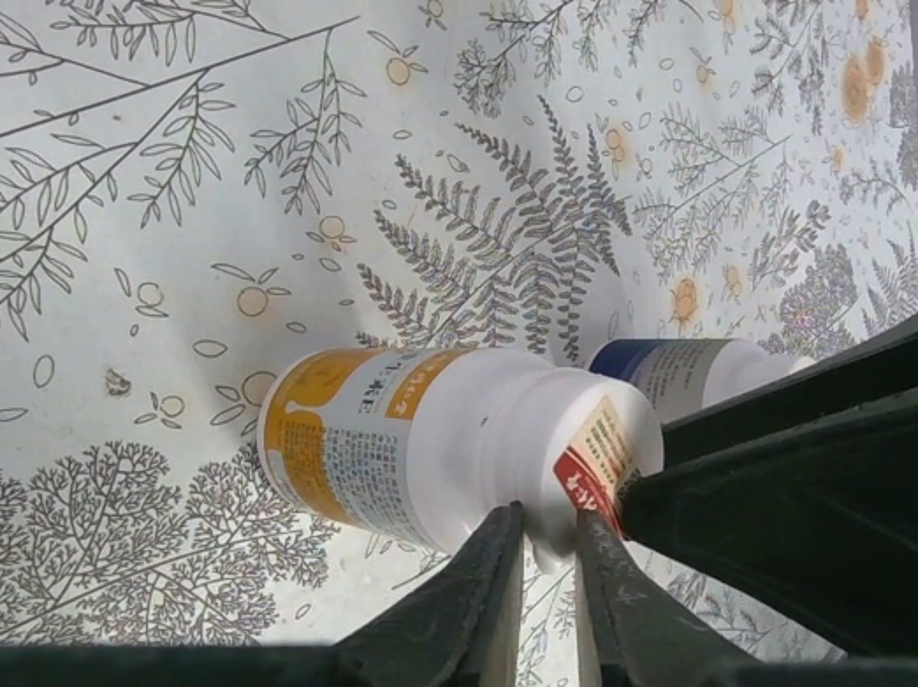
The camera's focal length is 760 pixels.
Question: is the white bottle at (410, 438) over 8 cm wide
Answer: no

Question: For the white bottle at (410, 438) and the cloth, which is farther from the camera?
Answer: cloth

